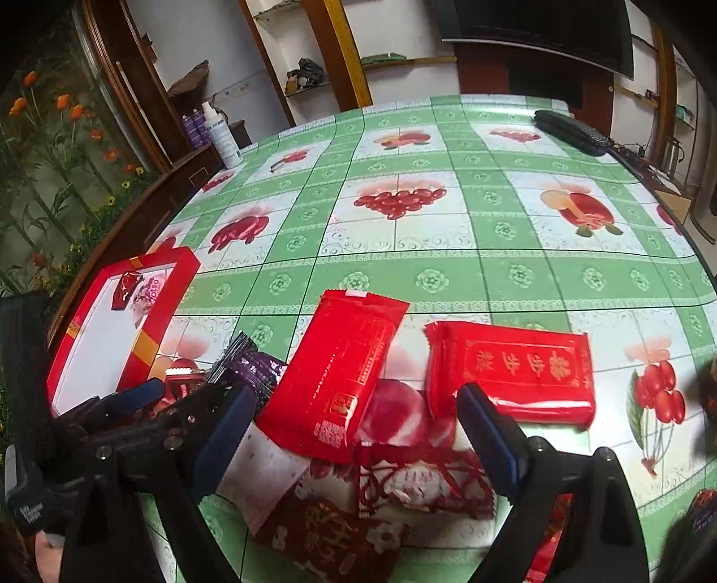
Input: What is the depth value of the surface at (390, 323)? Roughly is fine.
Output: 17 cm
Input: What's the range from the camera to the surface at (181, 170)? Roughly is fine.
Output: 105 cm
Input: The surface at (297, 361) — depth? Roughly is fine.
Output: 16 cm
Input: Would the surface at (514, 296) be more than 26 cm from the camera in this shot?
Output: Nope
